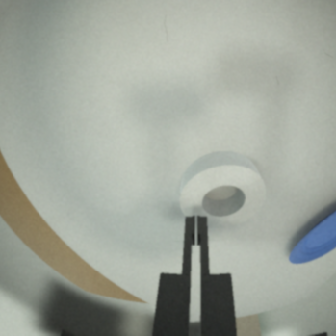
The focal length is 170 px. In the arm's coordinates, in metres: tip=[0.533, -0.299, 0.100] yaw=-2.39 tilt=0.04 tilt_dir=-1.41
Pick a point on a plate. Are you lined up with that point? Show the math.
Plate: pixel (330, 232)
Going straight down, the gripper lands at: (196, 210)
Gap right in the image ≈ 0.210 m
Gap up in the image ≈ -0.102 m
Image right, in the arm's axes = (cos(yaw), sin(yaw)) = (cos(-2.39), sin(-2.39)) = (-0.731, -0.683)
Image up, in the arm's axes = (-sin(yaw), cos(yaw)) = (0.683, -0.731)
Move = gap right * image right + gap up * image up = 0.210 * (-0.731, -0.683) + (-0.102) * (0.683, -0.731) = (-0.223, -0.069) m
Target = tip + move = (0.533, -0.299) + (-0.223, -0.069) = (0.310, -0.368) m
Distance to move = sqrt((-0.223)^2 + (-0.069)^2) = 0.233 m
Lined up (within 0.02 m)? 0.233 >= 0.02, so no
